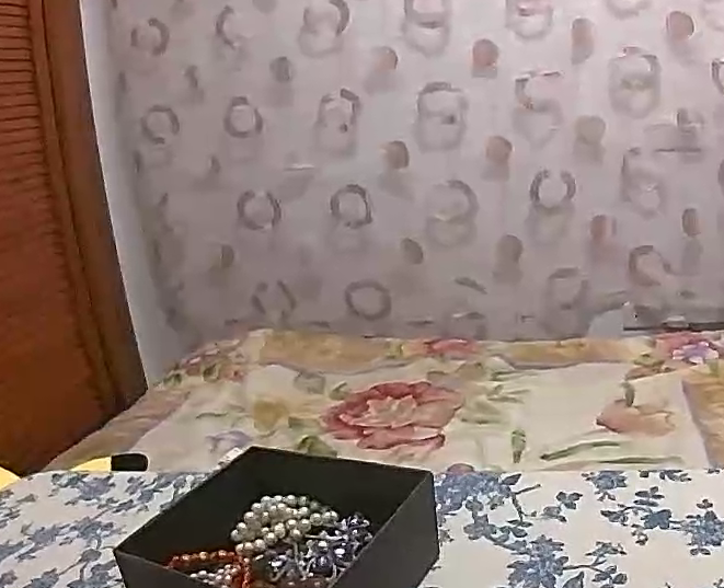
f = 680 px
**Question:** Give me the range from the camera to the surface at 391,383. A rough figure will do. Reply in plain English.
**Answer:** The estimated depth of the surface at 391,383 from the camera is 1.4 meters.

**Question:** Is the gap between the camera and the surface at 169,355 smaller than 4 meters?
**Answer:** yes

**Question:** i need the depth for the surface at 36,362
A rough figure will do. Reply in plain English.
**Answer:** The image puts the surface at 36,362 at a depth of 1.2 meters.

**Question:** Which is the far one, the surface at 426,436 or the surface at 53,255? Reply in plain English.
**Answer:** Comparing how far the surface at 426,436 and the surface at 53,255 are from the camera, the farther is the surface at 53,255.

